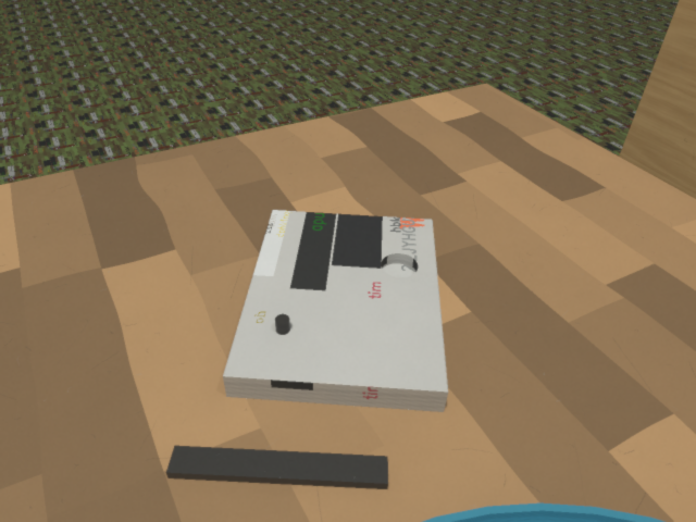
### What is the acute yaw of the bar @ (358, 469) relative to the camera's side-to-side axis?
2 degrees

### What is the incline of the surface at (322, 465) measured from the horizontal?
0 degrees

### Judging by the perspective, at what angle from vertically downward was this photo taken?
50 degrees

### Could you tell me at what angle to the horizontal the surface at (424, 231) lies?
0 degrees

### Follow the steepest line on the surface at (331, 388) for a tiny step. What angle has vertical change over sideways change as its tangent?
88 degrees

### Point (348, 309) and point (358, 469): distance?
2.9 inches

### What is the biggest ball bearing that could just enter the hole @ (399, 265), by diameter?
0.7 inches

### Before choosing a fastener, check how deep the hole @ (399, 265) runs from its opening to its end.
0.3 inches

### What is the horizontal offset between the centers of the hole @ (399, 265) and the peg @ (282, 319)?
2.8 inches

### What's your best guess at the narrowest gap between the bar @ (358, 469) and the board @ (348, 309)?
1.0 inches

